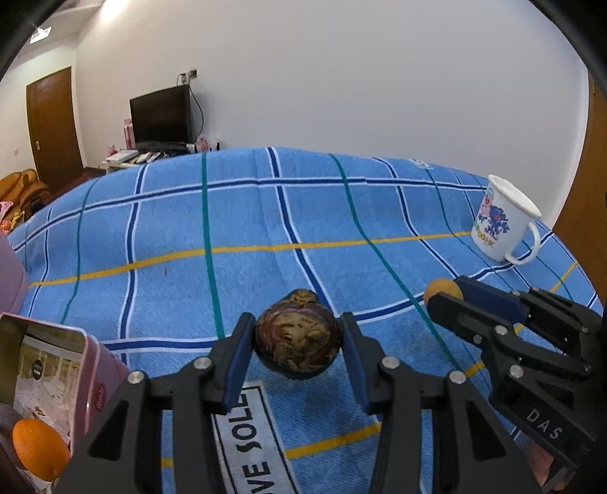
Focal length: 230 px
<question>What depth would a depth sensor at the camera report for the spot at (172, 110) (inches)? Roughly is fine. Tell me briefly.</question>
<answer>Approximately 47 inches.</answer>
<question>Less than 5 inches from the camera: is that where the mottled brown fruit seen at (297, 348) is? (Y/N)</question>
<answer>Y</answer>
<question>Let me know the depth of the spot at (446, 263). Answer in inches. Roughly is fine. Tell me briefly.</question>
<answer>Around 9 inches.</answer>
